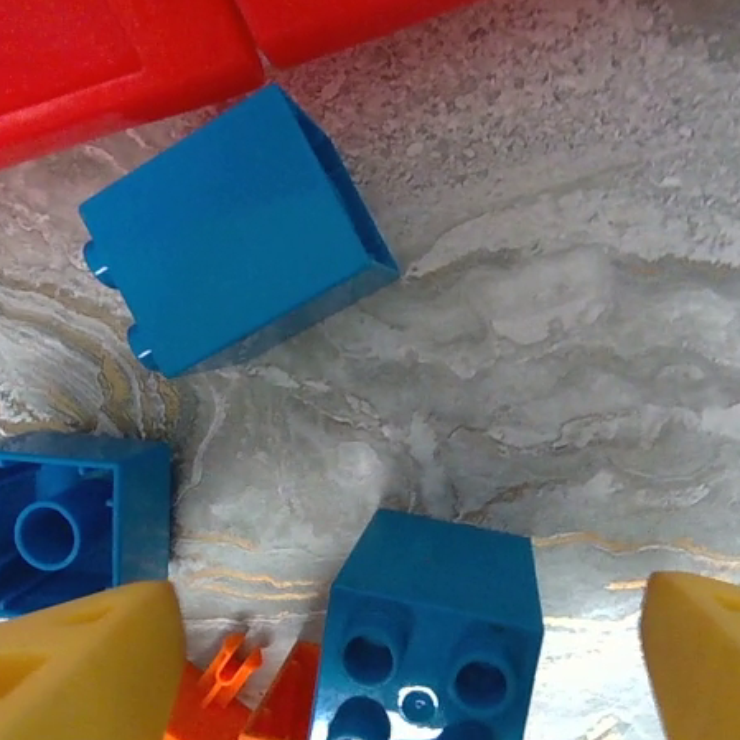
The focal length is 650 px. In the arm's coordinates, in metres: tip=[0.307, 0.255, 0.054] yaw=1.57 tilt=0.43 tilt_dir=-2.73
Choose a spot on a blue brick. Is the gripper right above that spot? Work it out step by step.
Blue brick: at (429, 632)
Spot straight below the gripper: (413, 610)
Gap right in the picture ≈ 0.002 m
Gap up in the picture ≈ -0.002 m
Picture right, in the arm's axes = (cos(yaw), sin(yaw)) = (cos(1.57), sin(1.57)) = (0.001, 1.000)
Picture up, in the arm's axes = (-sin(yaw), cos(yaw)) = (-1.000, 0.001)
Move = gap right × picture right + gap up × picture up = 0.002 × (0.001, 1.000) + (-0.002) × (-1.000, 0.001) = (0.002, 0.002) m
Goal = tip + move = (0.307, 0.255) + (0.002, 0.002) = (0.309, 0.257) m
Distance to move = √(0.002² + 0.002²) = 0.003 m
Lined up (within 0.02 m)? 0.003 < 0.02, so yes
